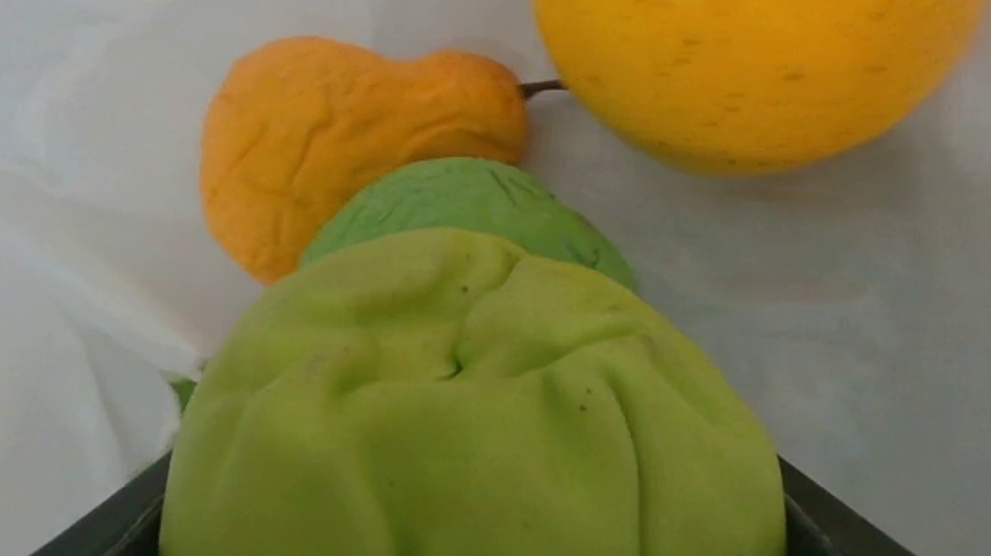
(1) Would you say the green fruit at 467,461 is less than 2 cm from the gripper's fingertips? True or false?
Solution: False
